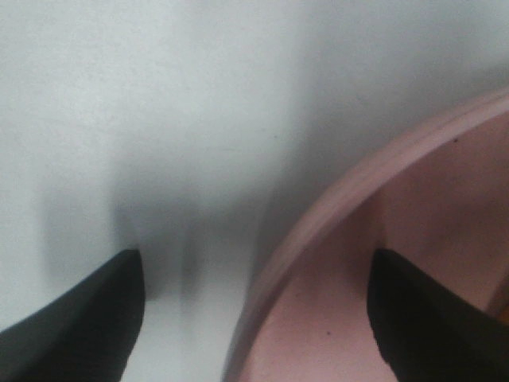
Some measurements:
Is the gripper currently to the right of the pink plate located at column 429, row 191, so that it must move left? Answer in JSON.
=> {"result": false}
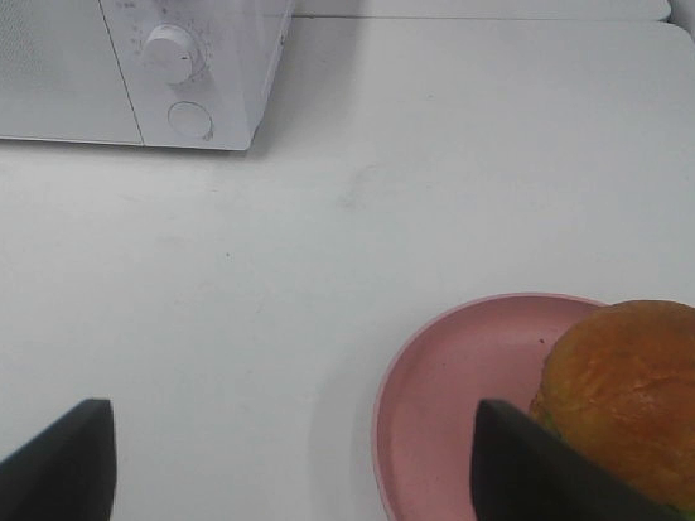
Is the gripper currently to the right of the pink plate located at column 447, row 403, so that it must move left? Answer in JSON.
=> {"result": false}
